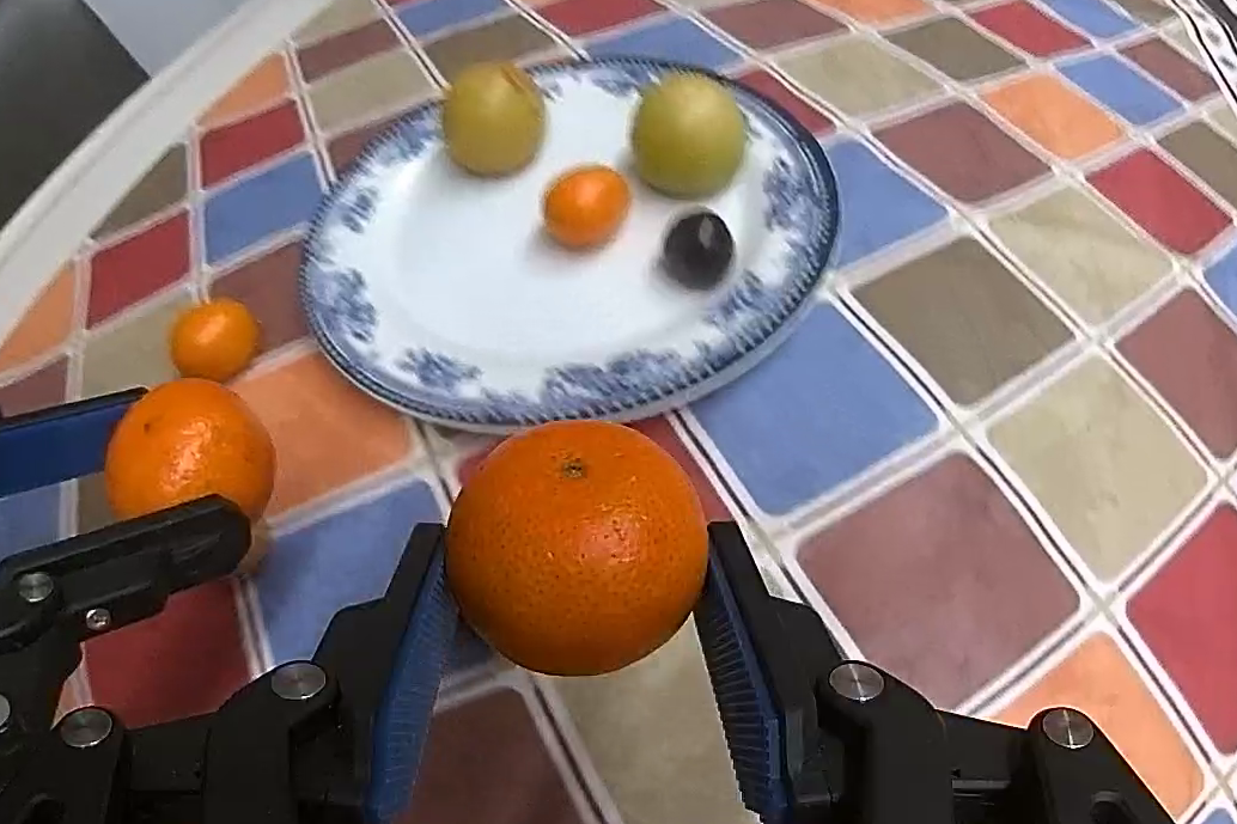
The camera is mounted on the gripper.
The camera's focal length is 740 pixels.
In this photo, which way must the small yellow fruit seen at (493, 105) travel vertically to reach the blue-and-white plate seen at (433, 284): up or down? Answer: down
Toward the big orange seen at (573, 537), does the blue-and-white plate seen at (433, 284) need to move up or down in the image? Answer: down
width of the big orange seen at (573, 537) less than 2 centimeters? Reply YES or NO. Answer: NO
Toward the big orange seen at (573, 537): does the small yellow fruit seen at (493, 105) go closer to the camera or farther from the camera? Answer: closer
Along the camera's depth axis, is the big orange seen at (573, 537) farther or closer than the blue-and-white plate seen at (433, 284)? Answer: closer
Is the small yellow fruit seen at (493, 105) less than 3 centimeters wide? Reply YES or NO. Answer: NO
